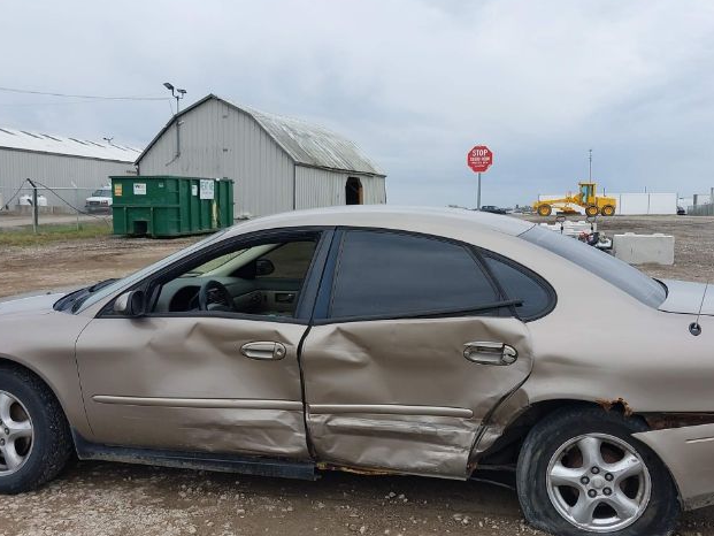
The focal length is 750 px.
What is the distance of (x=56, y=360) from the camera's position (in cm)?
388

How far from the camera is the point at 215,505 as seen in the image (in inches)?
152

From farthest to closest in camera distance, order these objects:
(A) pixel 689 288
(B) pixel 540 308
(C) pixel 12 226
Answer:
(C) pixel 12 226 > (A) pixel 689 288 > (B) pixel 540 308

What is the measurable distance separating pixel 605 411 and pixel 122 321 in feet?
7.91

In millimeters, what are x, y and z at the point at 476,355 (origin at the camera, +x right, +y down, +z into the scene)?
(544, 401, 3384)

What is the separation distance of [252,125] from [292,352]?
31137 millimetres

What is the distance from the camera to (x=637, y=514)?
3.34 m

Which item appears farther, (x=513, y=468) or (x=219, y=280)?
(x=219, y=280)

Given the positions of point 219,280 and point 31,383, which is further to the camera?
point 219,280

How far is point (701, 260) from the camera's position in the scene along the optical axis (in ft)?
58.2

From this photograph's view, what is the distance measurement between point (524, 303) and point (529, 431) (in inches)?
24.1

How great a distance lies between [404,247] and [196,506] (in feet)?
5.63

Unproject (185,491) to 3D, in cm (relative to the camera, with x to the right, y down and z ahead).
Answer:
(-93, 122, 403)

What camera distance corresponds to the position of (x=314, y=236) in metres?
3.86

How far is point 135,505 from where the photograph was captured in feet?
12.7

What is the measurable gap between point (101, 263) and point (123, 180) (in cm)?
965

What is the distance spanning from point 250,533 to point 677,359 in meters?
2.12

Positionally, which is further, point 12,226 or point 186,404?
point 12,226

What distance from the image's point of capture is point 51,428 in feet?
12.8

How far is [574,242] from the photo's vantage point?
418cm

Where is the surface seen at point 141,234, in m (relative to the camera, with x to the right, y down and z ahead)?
(-7.57, -1.19, 26.40)

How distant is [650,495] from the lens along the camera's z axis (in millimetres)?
3300

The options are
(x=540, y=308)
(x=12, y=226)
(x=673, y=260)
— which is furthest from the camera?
(x=12, y=226)
